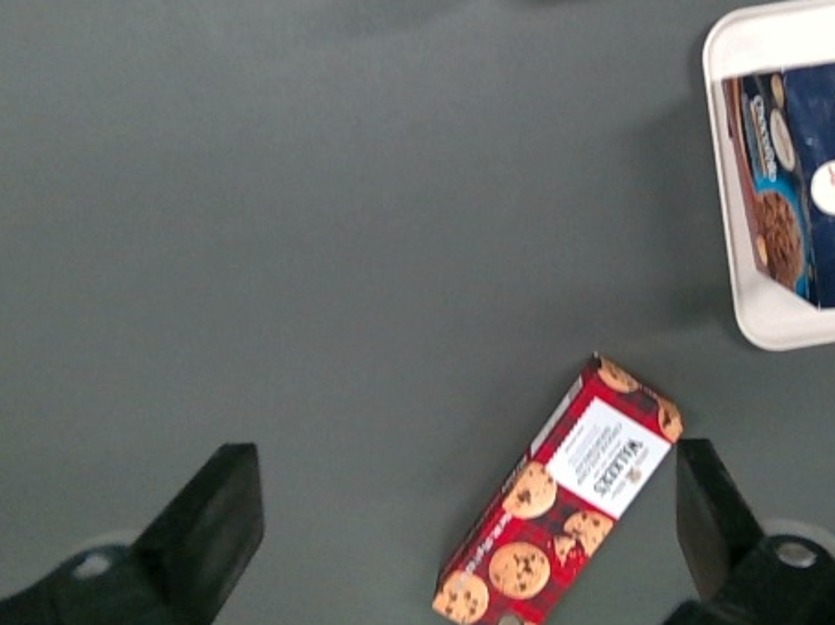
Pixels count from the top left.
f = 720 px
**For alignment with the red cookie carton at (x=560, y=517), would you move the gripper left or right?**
right

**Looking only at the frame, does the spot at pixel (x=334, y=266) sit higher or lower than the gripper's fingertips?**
higher

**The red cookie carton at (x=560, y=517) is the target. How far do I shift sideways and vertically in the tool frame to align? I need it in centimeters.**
right 5; down 24

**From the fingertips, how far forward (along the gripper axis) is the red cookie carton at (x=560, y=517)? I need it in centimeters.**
34

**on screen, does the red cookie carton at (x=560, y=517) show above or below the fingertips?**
below

